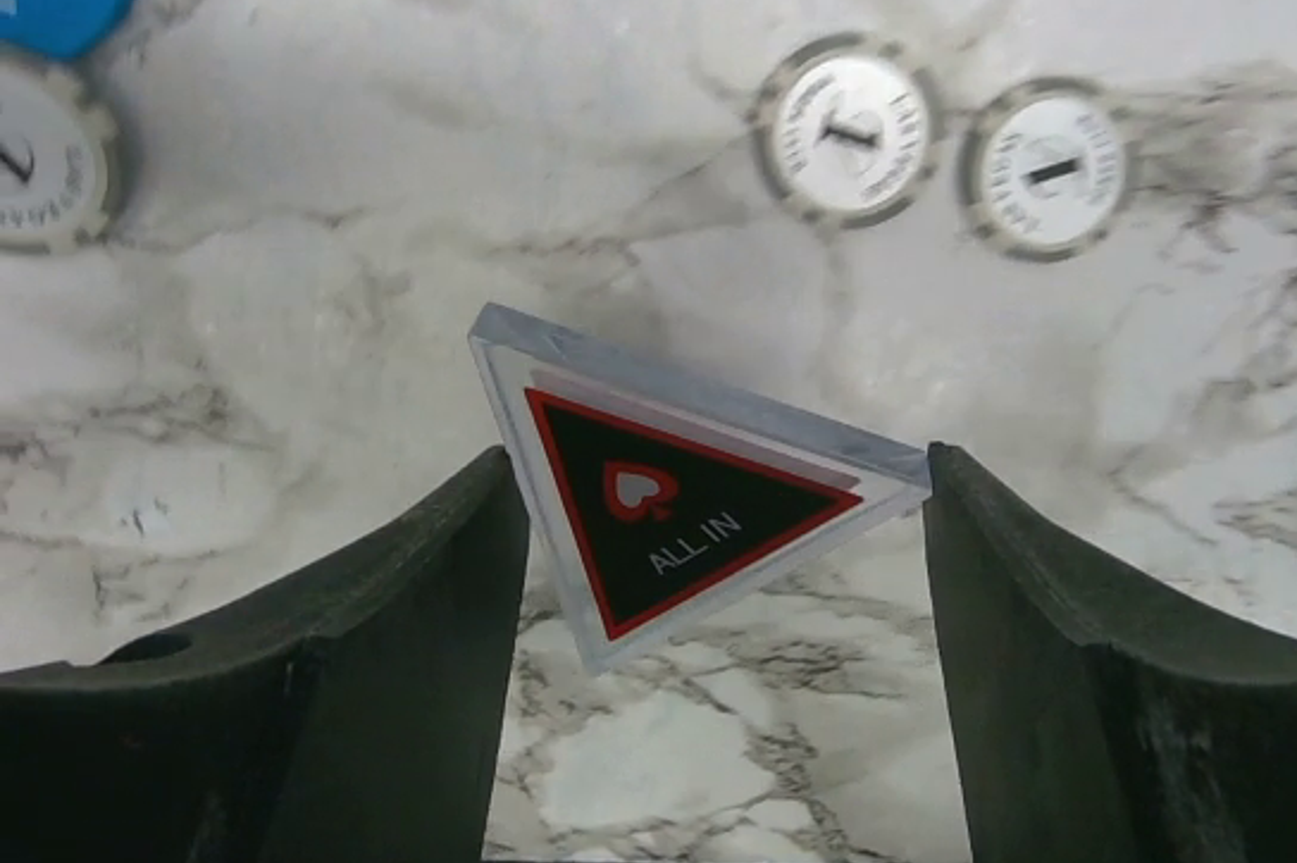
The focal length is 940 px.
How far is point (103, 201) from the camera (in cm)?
17.7
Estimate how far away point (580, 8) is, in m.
0.183
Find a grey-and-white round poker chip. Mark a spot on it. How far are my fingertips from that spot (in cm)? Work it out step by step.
Where the fingertips would meet: pixel (731, 472), depth ~ 14.9 cm
Grey-and-white round poker chip: pixel (845, 122), depth ~ 19.7 cm
Forward = object depth - fingertip depth = 19.7 - 14.9 = 4.8 cm
Right of the fingertips ~ 2.2 cm
Down from the fingertips ~ -6.7 cm
Distance = sqrt(forward**2 + right**2 + down**2) = sqrt(4.8**2 + 2.2**2 + (-6.7)**2) = 8.5 cm
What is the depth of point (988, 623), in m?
0.107
